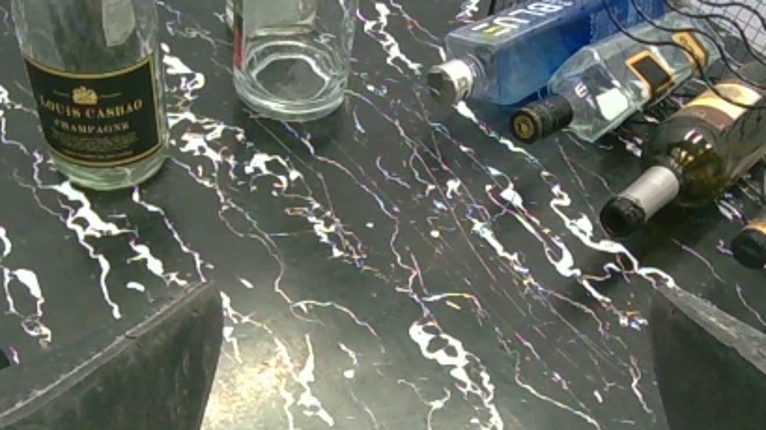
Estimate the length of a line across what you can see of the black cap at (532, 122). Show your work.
True size ≈ 5.1 cm
Edges: (512, 131), (571, 107)
Size in the image = √((571 - 512)² + (131 - 107)²) = 64 px
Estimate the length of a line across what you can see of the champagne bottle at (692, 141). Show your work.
True size ≈ 6.9 cm
Edges: (672, 117), (729, 184)
Size in the image = √((729 - 672)² + (184 - 117)²) = 88 px
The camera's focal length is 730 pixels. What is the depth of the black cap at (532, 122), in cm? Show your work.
Distance from the camera = focal length × true size / size in the image = 730 × 5.1 / 64 = 58.2 cm
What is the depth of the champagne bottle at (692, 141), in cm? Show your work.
Distance from the camera = focal length × true size / size in the image = 730 × 6.9 / 88 = 57.2 cm
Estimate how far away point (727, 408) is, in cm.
11.0
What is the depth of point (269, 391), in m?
0.441
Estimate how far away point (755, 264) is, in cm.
52.5
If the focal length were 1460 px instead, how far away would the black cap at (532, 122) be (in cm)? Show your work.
Distance from the camera = focal length × true size / size in the image = 1460 × 5.1 / 64 = 116.3 cm
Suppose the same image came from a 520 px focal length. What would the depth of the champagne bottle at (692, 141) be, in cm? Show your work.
Distance from the camera = focal length × true size / size in the image = 520 × 6.9 / 88 = 40.8 cm
